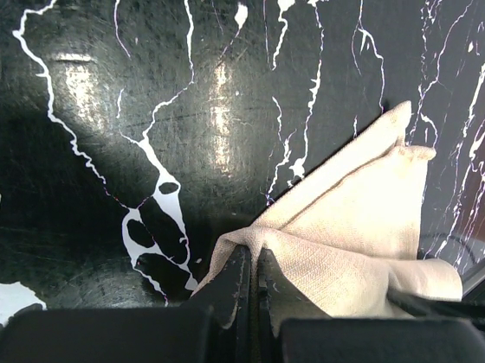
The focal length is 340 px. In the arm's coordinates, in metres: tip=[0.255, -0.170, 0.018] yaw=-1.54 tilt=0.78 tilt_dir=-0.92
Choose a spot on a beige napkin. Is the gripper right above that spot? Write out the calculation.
Beige napkin: pixel (341, 232)
Where the gripper would land: (256, 253)
Error right in the image: about 0.066 m
Error up in the image: about -0.013 m (as if seen from straight overhead; perspective puts the point's pixel above the landing spot)
Image right, in the arm's axes = (cos(yaw), sin(yaw)) = (cos(-1.54), sin(-1.54)) = (0.031, -1.000)
Image up, in the arm's axes = (-sin(yaw), cos(yaw)) = (1.000, 0.031)
Move = error right * image right + error up * image up = 0.066 * (0.031, -1.000) + (-0.013) * (1.000, 0.031) = (-0.011, -0.066) m
Goal = tip + move = (0.255, -0.170) + (-0.011, -0.066) = (0.244, -0.236) m
Distance to move = sqrt((-0.011)^2 + (-0.066)^2) = 0.067 m
Lined up (within 0.02 m)? 0.067 >= 0.02, so no
